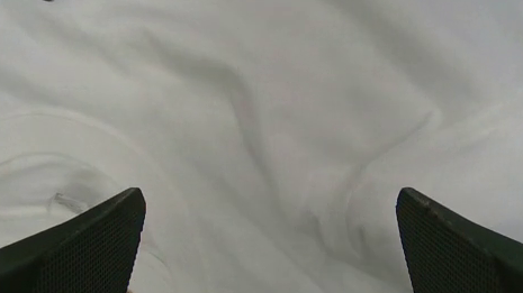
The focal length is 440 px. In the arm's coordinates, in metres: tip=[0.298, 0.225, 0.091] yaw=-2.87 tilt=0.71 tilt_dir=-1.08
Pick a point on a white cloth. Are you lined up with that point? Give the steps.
White cloth: at (259, 91)
Spot straight below the gripper: (300, 150)
Offset right in the picture ≈ -0.021 m
Offset up in the picture ≈ 0.030 m
Picture right, in the arm's axes = (cos(yaw), sin(yaw)) = (cos(-2.87), sin(-2.87)) = (-0.963, -0.268)
Picture up, in the arm's axes = (-sin(yaw), cos(yaw)) = (0.268, -0.963)
Move = offset right × picture right + offset up × picture up = -0.021 × (-0.963, -0.268) + 0.030 × (0.268, -0.963) = (0.028, -0.023) m
Target = tip + move = (0.298, 0.225) + (0.028, -0.023) = (0.326, 0.202) m
Distance to move = √(0.028² + (-0.023)²) = 0.036 m
Lined up (within 0.02 m)? 0.036 ≥ 0.02, so no
